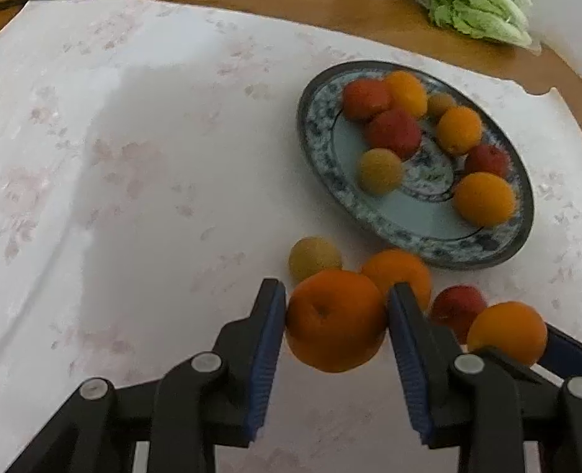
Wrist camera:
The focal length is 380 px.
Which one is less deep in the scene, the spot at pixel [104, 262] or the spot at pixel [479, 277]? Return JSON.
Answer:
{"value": "spot at pixel [104, 262]"}
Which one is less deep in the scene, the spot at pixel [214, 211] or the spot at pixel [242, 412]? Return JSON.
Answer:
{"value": "spot at pixel [242, 412]"}
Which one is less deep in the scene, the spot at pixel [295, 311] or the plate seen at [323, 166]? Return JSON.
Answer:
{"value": "spot at pixel [295, 311]"}
